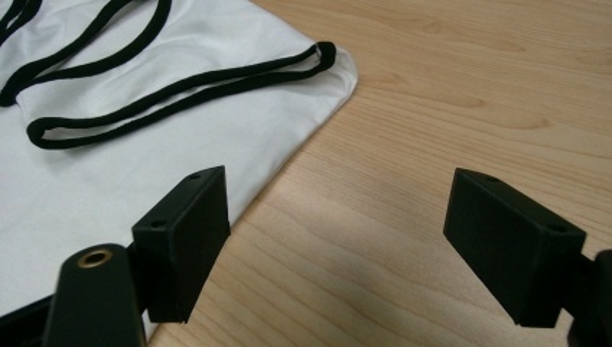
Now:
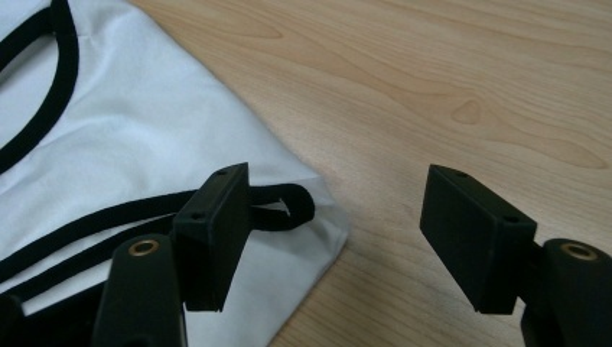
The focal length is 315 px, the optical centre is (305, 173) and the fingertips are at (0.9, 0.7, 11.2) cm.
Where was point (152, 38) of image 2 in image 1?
out of view
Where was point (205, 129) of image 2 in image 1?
[258, 36]
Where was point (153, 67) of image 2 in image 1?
[222, 4]
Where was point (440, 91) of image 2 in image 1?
[415, 18]
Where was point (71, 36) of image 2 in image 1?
out of view
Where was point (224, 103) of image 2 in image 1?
[271, 19]
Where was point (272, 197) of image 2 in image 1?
[306, 53]
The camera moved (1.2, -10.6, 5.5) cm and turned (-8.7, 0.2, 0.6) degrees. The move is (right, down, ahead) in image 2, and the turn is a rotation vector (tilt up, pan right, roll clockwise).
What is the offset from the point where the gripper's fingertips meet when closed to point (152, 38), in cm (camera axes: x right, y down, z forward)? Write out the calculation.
In image 1: out of view, so can't triangulate
Estimated depth ≈ 16.7 cm
Right of the camera = (x - centre x) * depth / focal length = (152 - 305) * 16.7 / 315 = -8.1 cm
Down from the camera = (y - centre y) * depth / focal length = (38 - 173) * 16.7 / 315 = -7.2 cm
Offset = (right, down, depth) - fingertips = (-8.1, -7.2, 16.7) - (0.9, 0.7, 11.2) = (-9.0, -7.9, 5.5) cm
Is that point where the fingertips would close? no
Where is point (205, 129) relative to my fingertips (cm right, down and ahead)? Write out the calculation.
In image 1: (258, 36)
Lens distortion: small
Without the rotation = (258, 36) rotated by (8.7, -0.2, -0.6) degrees = (251, -25)
Shift in y = -25 - 129 = -154 px
Pixels from centre = -25 - 173 = -198 px
Depth = (focal length * move down - pixels from centre * move ahead) / shift = (315 * (-10.6) - (-198) * 5.5) / (-154) = (-3339 - (-1089)) / (-154) = -2250 / (-154) = 14.6 cm
Right of the camera = (x - centre x) * depth / focal length = (205 - 305) * 14.6 / 315 = -4.6 cm
Down from the camera = (y - centre y) * depth / focal length = (129 - 173) * 14.6 / 315 = -2.0 cm
Offset = (right, down, depth) - fingertips = (-4.6, -2.0, 14.6) - (0.9, 0.7, 11.2) = (-5.5, -2.7, 3.4) cm
Is that point where the fingertips would close? no
